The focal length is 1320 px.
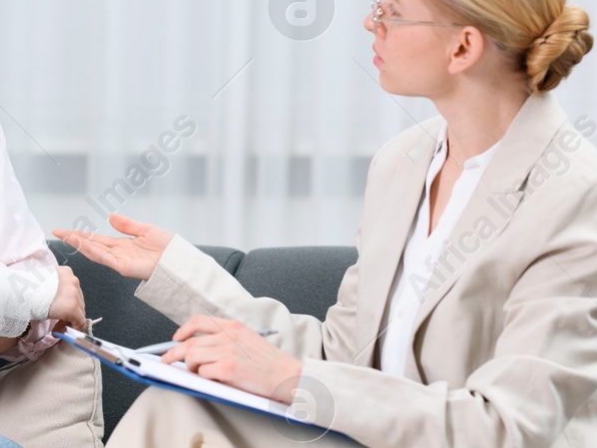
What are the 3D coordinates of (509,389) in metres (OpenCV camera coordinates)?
(0.20, 0.16, 1.31)

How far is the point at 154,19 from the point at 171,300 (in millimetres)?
1586

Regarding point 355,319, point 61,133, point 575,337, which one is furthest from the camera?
point 61,133

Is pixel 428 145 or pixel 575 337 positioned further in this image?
pixel 428 145

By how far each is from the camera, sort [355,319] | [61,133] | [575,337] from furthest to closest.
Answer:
1. [61,133]
2. [355,319]
3. [575,337]

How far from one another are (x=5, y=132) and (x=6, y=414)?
165cm

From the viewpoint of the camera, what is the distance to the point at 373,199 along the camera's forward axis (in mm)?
1646

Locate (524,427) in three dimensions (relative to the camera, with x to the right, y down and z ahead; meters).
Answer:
(0.21, 0.19, 1.29)

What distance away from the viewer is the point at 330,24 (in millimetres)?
3021

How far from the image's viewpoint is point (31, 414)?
1.74 metres

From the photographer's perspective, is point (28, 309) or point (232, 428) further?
point (28, 309)

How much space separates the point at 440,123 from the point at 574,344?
41cm

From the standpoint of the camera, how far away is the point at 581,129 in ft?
9.58

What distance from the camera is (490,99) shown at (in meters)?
1.50

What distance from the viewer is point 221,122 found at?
10.1ft

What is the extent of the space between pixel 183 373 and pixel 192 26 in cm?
188

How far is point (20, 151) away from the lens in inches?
127

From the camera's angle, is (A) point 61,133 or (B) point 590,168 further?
(A) point 61,133

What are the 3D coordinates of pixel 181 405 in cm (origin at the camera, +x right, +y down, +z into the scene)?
(-12, 19, 138)

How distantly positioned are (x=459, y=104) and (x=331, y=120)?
154 cm

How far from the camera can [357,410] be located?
4.27 feet

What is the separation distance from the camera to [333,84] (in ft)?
9.95

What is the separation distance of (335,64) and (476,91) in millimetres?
1542
